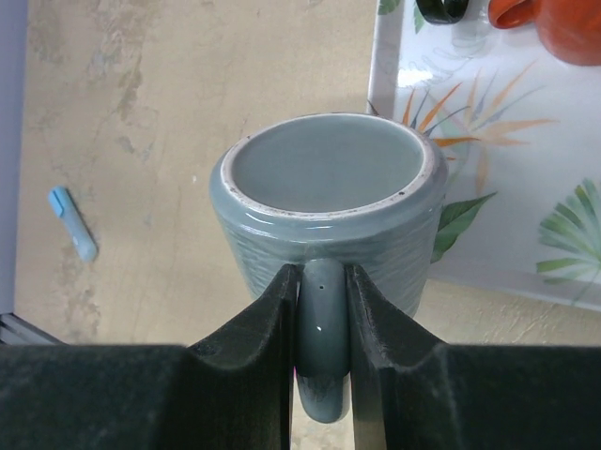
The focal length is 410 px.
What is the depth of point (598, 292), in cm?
19.7
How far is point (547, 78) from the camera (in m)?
0.217
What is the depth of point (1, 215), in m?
0.618
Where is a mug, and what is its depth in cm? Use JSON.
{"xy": [330, 183], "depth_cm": 17.5}
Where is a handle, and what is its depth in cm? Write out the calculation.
Pixel: (321, 309)
Opposite edges: (321, 259), (323, 422)
Apparent size = √((323 − 321)² + (422 − 259)²) = 163 px
Physical size ≈ 4.8 cm
Distance from the camera = focal length × physical size ÷ apparent size = 410 × 4.8 ÷ 163 = 12.1 cm
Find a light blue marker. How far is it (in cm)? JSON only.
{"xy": [61, 202], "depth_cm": 50.6}
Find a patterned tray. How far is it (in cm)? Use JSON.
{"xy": [531, 119], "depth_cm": 22.1}
